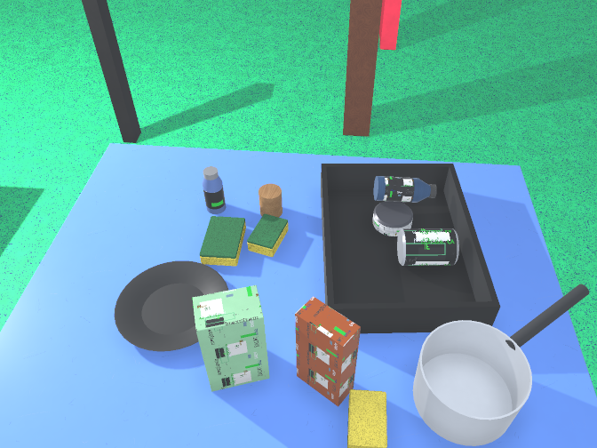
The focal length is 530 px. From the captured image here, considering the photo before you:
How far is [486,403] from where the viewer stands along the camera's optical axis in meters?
0.85

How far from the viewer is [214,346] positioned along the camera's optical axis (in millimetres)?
793

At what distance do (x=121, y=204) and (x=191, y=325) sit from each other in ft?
1.26

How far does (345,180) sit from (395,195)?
140mm

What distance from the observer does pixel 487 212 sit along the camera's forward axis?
1.18 meters

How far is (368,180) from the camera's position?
1205mm

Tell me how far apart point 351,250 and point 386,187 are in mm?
154

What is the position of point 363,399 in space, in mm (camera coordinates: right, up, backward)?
(103, -275, -828)

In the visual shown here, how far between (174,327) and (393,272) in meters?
0.43

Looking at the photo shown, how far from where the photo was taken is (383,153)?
2.59m

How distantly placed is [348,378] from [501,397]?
10.30 inches

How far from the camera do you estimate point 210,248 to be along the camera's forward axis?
1.07 metres

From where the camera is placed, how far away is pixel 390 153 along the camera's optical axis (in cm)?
258.6

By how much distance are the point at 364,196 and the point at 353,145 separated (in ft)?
4.80

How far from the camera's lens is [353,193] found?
4.010 ft

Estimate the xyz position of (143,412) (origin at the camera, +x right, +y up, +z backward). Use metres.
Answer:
(-0.245, -0.298, -0.859)

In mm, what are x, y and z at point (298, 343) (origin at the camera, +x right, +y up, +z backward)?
(1, -184, -819)

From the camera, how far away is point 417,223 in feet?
3.77
